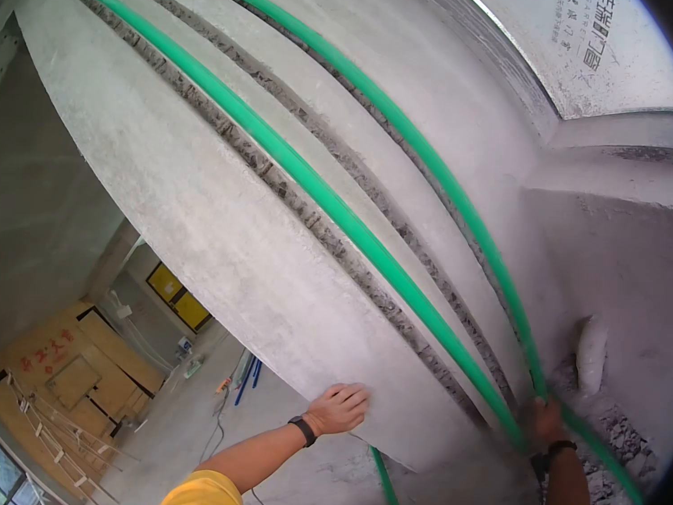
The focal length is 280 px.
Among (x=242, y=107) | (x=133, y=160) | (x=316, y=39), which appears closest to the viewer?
(x=242, y=107)

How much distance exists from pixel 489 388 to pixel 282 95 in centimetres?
59.0

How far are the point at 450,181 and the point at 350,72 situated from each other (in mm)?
217

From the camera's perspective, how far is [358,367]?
18.72 inches

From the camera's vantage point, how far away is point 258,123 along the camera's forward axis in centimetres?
28.5

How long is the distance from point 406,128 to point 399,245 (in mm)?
178

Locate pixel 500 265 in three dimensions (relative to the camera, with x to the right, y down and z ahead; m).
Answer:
(0.274, 0.021, 0.399)

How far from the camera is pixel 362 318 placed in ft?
1.483

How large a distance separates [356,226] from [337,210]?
0.092 ft

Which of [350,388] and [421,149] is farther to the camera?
[350,388]

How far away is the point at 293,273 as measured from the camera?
0.428 m

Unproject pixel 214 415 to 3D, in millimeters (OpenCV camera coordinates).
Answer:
(-951, 1339, 1798)

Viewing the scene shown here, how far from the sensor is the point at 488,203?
419 millimetres

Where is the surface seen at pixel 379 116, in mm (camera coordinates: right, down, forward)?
(74, -218, 405)

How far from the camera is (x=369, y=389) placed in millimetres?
488

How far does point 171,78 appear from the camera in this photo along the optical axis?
0.357 m

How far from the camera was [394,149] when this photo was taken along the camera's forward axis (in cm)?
38.6

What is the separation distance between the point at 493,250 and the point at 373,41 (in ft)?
1.248

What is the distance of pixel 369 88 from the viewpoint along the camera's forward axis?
1.146 ft

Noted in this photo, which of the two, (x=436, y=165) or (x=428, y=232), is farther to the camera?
(x=428, y=232)

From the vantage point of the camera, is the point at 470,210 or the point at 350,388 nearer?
the point at 470,210

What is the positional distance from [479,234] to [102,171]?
26.22 inches

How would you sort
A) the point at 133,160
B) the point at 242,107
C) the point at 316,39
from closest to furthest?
the point at 242,107 → the point at 316,39 → the point at 133,160
